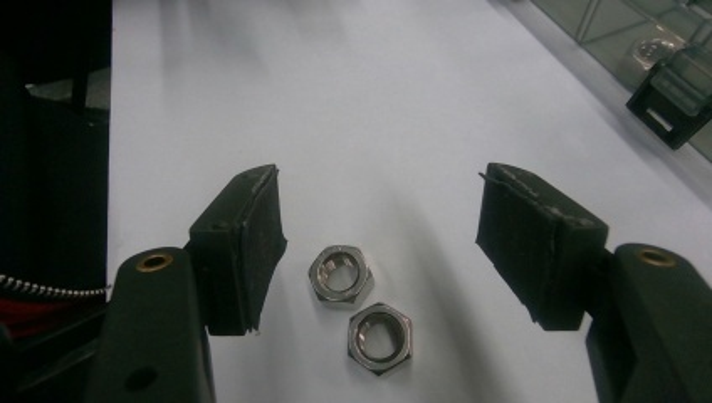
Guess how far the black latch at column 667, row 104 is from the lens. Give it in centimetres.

It's about 13.8cm away.

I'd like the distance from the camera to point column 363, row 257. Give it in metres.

Roughly 0.133m from the viewpoint.

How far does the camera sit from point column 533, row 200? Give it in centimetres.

About 8.1cm.

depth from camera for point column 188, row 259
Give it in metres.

Maybe 0.071m.

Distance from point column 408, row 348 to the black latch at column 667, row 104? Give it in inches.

About 5.3in apart.

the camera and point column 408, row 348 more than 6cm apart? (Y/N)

Y

